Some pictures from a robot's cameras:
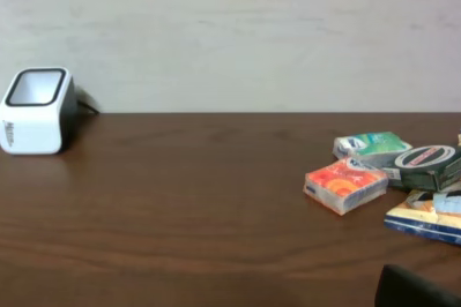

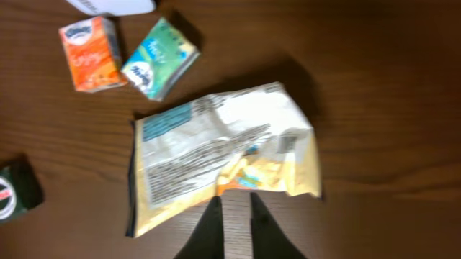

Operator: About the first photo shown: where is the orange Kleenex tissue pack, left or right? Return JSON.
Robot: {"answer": "right"}
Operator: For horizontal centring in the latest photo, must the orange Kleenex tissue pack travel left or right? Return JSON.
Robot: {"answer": "right"}
